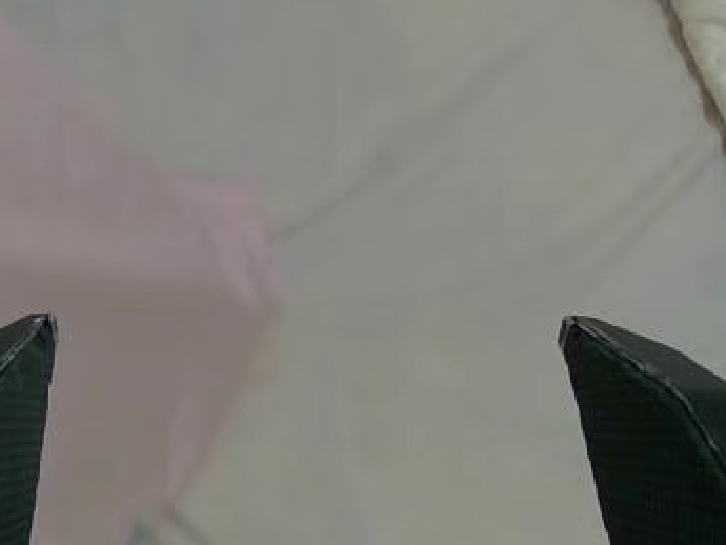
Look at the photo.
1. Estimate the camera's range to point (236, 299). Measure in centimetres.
~54.9cm
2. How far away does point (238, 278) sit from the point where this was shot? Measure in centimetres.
~56.3cm
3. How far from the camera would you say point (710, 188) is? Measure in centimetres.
~74.5cm
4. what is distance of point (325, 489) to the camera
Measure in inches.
~19.9in
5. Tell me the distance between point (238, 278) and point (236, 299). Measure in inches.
~0.8in
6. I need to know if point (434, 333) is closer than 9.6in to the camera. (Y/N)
N
